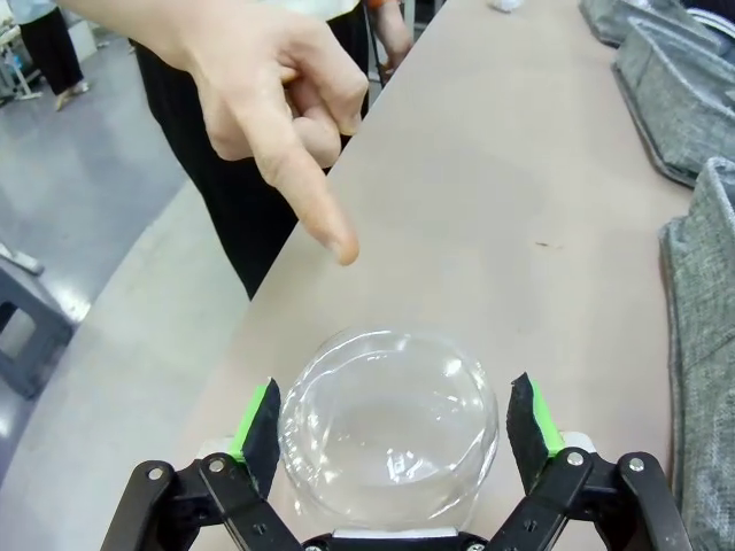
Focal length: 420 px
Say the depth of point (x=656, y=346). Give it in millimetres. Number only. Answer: 225
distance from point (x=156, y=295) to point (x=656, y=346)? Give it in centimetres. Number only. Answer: 148.0
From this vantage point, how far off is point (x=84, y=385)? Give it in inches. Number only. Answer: 45.4
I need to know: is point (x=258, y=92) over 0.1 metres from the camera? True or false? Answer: true
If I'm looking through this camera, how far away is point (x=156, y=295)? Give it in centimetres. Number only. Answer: 136.0
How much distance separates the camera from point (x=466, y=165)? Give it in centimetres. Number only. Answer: 32.6
